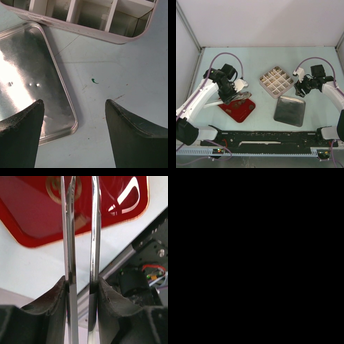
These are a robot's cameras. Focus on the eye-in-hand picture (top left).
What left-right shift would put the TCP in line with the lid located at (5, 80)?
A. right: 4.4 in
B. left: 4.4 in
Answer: B
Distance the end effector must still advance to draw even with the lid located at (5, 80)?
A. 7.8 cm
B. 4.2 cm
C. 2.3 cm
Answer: A
